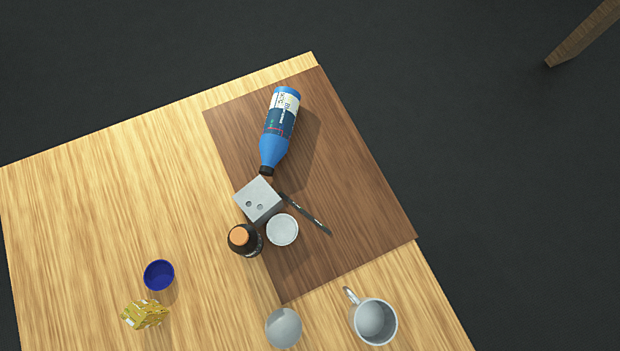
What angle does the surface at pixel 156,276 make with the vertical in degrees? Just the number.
90
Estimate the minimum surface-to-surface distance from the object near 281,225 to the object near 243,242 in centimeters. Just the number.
1.1
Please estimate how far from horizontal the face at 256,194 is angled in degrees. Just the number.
0
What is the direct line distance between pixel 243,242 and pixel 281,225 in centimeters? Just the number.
13.4
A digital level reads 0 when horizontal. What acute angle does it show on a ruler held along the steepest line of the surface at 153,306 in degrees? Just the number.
90
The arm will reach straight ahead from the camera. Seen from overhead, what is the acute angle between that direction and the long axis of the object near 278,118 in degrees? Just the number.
12
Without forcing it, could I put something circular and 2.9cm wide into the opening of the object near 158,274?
yes
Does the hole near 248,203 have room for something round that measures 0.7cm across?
yes
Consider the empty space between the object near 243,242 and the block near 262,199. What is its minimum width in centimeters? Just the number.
0.8
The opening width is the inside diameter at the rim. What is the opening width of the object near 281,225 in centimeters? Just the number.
6.1
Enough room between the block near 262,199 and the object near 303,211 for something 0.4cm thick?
yes
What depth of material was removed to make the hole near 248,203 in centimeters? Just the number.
0.7
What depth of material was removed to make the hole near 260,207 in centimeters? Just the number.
0.5
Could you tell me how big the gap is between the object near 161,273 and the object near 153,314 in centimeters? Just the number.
1.5
